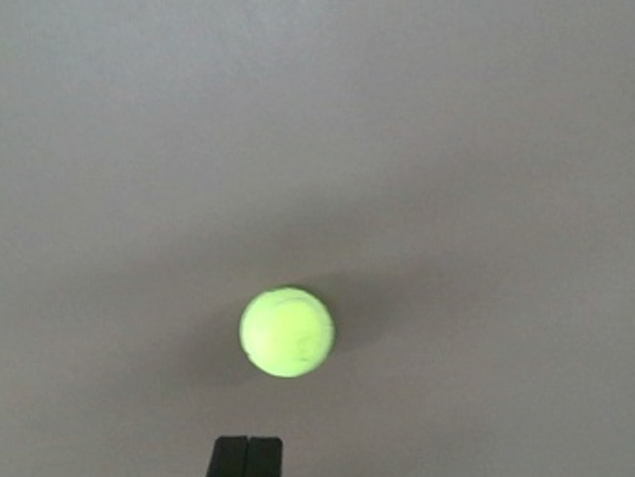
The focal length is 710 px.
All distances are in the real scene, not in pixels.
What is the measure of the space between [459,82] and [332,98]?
3.51 inches

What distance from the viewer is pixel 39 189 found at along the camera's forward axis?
0.486 metres

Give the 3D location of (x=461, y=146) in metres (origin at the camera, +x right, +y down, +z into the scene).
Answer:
(0.101, -0.066, 0.500)

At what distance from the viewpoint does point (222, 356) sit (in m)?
0.525

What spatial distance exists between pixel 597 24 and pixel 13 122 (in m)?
0.409

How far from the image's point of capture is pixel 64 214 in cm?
49.2

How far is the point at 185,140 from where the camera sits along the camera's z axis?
487mm

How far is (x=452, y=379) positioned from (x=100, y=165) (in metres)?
0.304

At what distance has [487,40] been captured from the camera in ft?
1.585

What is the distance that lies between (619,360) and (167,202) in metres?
0.359

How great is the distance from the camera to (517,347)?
0.538 meters

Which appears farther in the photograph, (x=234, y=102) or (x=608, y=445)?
(x=608, y=445)

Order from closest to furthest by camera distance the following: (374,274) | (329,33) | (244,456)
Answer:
1. (244,456)
2. (329,33)
3. (374,274)

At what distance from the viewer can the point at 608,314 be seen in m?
0.536

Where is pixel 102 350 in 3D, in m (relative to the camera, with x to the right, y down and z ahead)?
(-0.159, 0.083, 0.517)

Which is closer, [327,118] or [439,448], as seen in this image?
[327,118]

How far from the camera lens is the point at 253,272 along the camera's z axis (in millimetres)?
512
